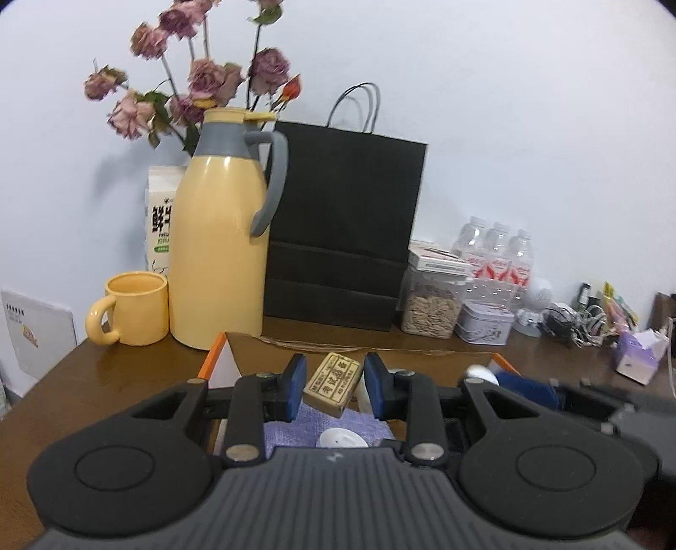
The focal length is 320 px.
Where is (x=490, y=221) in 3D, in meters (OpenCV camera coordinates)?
(0.335, -0.133, 0.621)

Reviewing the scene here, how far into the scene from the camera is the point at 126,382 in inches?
11.56

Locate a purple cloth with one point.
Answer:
(296,427)

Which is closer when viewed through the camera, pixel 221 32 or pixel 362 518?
pixel 362 518

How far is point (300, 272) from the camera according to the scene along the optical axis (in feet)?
1.724

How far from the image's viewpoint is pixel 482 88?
52.8 centimetres

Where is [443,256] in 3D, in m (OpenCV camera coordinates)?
(0.181, -0.045, 0.510)

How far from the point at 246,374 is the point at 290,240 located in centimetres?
25.2

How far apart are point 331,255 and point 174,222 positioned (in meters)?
0.257

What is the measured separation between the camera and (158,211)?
417 millimetres

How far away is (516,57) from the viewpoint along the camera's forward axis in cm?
49.7

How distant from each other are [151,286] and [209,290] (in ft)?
0.402

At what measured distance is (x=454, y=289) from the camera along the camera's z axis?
0.521 meters

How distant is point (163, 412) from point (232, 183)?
0.323 metres

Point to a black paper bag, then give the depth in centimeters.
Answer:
[342,229], 51.0 centimeters

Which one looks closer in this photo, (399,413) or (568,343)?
(399,413)

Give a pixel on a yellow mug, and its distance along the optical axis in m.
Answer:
[131, 309], 0.347 m

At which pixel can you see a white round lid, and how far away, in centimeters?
(342, 438), 22.0 centimeters

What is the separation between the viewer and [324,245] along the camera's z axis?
1.695 feet

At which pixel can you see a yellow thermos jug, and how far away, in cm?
[220, 254], 36.4 cm

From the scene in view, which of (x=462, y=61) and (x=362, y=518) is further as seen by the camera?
(x=462, y=61)

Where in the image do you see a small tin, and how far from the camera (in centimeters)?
[486, 324], 54.1 centimeters

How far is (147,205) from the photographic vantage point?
422 mm
